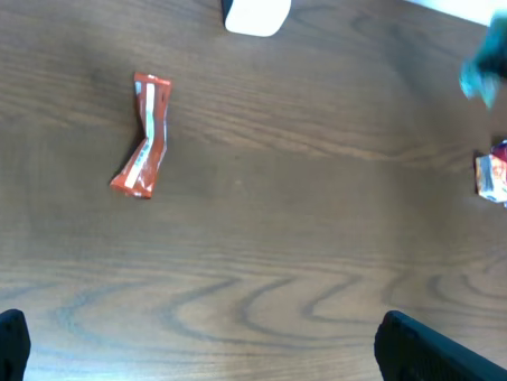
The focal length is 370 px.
Query: How far do the fingertips need to slide left or right to match up with the orange packet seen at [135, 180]? Roughly is fine. Tell me briefly.
Result: 8 centimeters to the left.
Query: Going 70 centimeters along the direction the fingers point: short of the orange packet still?
Result: no
